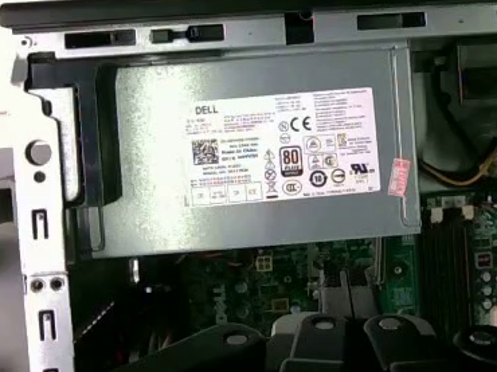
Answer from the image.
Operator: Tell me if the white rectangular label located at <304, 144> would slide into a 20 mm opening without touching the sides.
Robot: Nope
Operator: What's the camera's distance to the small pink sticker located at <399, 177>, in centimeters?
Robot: 21.8 cm
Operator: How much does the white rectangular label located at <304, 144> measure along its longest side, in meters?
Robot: 0.076 m
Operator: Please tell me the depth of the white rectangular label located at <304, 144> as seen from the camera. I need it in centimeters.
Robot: 21.6 cm
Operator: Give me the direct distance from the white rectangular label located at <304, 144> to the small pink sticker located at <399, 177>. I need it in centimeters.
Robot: 4.1 cm
